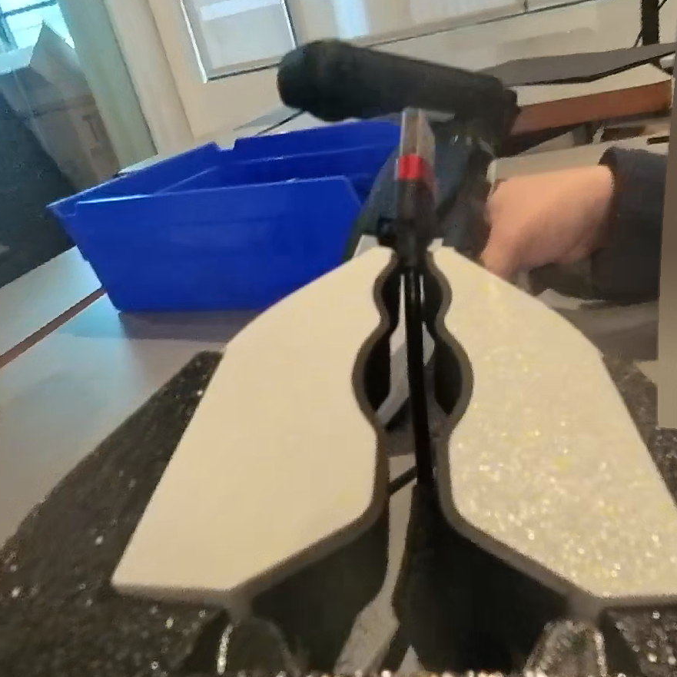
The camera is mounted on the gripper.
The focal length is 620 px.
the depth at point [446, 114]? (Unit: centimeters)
29.0 centimeters
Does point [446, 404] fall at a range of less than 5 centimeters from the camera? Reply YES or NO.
NO
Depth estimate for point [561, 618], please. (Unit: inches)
2.5 inches
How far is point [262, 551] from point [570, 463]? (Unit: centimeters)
3.8 centimeters
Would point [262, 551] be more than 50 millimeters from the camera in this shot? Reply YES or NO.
YES
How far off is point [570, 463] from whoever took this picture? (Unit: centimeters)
7.6 centimeters
